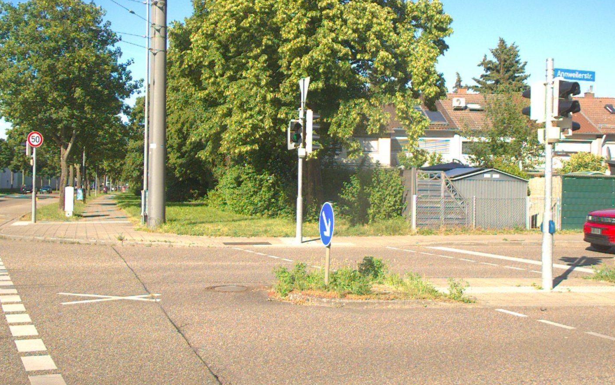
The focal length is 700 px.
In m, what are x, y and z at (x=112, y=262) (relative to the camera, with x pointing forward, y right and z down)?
(13.65, -3.83, 1.30)

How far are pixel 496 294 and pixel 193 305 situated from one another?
14.6 feet

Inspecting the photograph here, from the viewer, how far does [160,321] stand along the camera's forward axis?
7916mm

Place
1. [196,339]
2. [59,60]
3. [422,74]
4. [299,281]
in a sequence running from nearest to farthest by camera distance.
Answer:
[196,339], [299,281], [422,74], [59,60]

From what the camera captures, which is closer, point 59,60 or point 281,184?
point 281,184

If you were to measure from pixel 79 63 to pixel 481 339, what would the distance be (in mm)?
31864

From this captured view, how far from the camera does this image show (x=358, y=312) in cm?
883

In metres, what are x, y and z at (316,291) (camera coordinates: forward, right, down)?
(9.58, 0.13, 1.27)

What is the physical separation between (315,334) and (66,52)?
114ft

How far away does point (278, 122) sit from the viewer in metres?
21.1

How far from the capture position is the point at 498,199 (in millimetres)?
22655

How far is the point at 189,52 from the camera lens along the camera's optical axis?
75.3ft

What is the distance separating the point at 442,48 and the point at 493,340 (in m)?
18.1

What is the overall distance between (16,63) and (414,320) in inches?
1444

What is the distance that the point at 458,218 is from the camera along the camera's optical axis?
2217 centimetres

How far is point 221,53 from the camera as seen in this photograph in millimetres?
22384

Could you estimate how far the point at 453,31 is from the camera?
76.4ft

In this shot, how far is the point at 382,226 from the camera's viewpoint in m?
21.3

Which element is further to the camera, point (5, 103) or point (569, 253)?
point (5, 103)

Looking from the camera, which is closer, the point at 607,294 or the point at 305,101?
the point at 607,294

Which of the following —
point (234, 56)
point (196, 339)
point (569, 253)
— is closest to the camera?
point (196, 339)

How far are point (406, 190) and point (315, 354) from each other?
53.7 ft

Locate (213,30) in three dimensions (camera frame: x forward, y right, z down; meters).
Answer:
(20.35, -2.74, -4.49)
